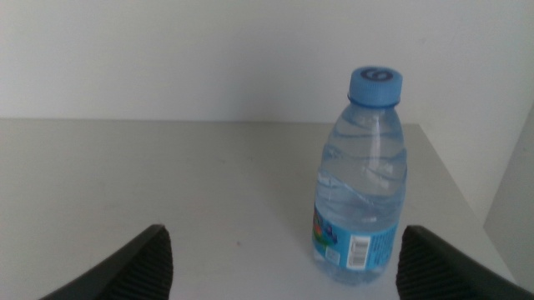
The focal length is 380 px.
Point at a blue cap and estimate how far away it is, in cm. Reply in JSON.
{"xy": [375, 80], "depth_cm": 23.9}
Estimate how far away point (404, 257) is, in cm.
11.4
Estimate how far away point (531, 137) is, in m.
0.51
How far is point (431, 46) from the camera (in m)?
0.46
